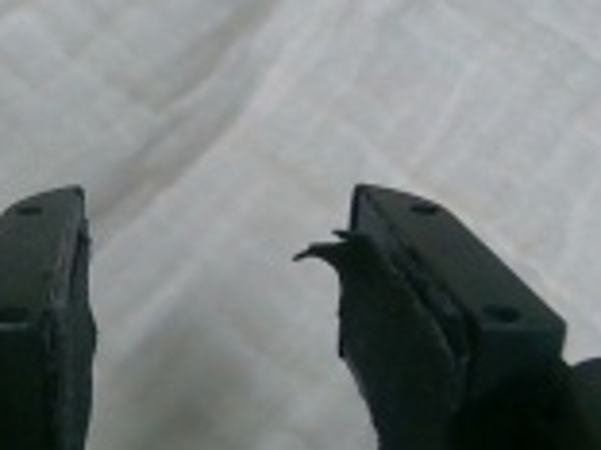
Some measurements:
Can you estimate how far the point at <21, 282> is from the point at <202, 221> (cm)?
~6.5 cm.
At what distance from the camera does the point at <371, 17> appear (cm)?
~17.1 cm.
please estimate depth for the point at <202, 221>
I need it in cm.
~14.4 cm.
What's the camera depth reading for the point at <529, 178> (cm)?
~16.3 cm.
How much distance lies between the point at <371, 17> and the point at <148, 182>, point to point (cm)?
~5.8 cm.
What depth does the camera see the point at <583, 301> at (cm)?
~15.4 cm.
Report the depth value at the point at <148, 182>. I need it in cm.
~14.5 cm.
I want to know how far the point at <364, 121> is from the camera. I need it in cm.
~16.0 cm.
